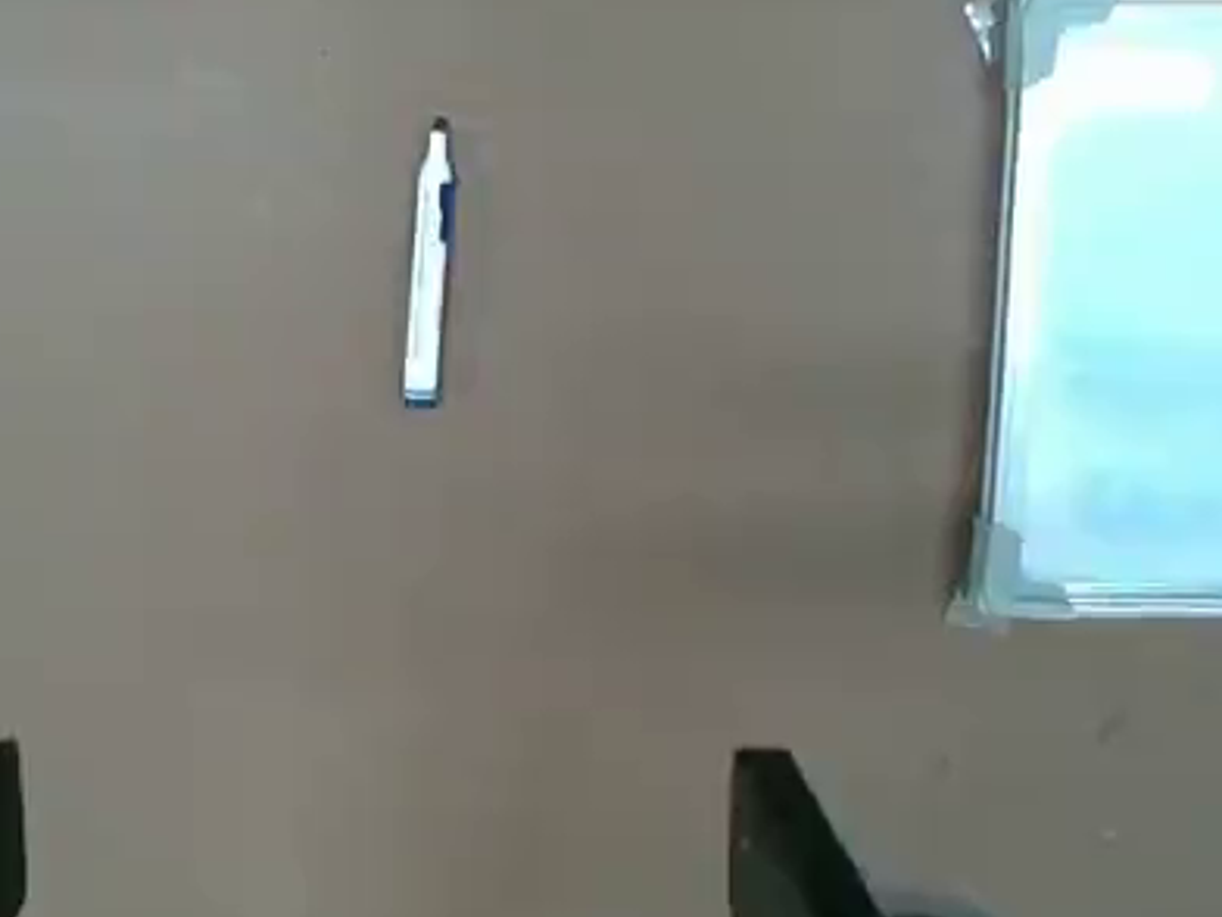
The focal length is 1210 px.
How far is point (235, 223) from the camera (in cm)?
58.4
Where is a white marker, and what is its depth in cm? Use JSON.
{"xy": [437, 182], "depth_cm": 57.2}
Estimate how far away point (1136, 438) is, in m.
0.571
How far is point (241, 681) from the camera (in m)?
0.610
